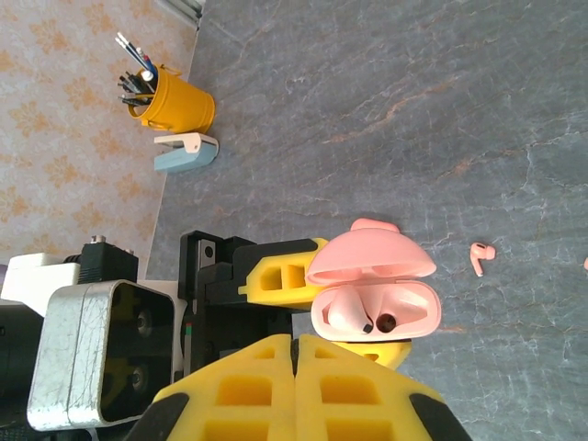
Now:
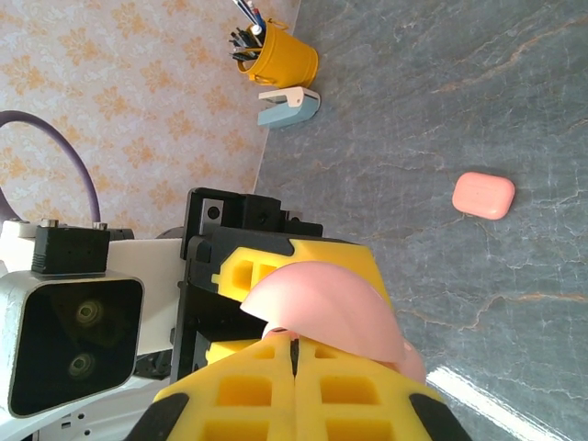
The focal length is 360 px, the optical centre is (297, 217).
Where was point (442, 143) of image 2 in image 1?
[335, 190]
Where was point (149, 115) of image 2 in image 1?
[22, 161]
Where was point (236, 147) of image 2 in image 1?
[131, 192]
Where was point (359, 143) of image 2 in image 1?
[259, 190]
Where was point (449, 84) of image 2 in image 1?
[338, 136]
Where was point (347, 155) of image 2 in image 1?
[248, 201]
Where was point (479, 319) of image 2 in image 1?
hidden
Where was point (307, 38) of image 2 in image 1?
[202, 83]
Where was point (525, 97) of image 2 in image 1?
[400, 151]
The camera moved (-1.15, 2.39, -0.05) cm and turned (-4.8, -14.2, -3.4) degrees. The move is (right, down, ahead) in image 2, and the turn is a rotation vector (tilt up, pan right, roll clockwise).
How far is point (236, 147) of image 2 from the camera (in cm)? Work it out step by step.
Same point in image 1: (131, 192)
Lens distortion: small
With the camera's turn undone = (131, 192) rotated by (4.8, 14.2, 3.4) degrees = (231, 158)
Parallax in y = 158 - 147 = 11 px
Pixels from centre = 158 - 217 = -59 px
Depth = (focal length * move down - pixels from centre * move ahead) / parallax = (360 * 2.39 - (-59) * (-0.05)) / 11 = (860.4 - 2.95) / 11 = 857.45 / 11 = 78.0 cm
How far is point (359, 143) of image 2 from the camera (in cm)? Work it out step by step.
Same point in image 1: (259, 190)
Lens distortion: small
With the camera's turn undone = (259, 190) rotated by (4.8, 14.2, 3.4) degrees = (351, 159)
Parallax in y = 159 - 143 = 16 px
Pixels from centre = 159 - 217 = -58 px
Depth = (focal length * move down - pixels from centre * move ahead) / parallax = (360 * 2.39 - (-58) * (-0.05)) / 16 = (860.4 - 2.9) / 16 = 857.5 / 16 = 53.6 cm
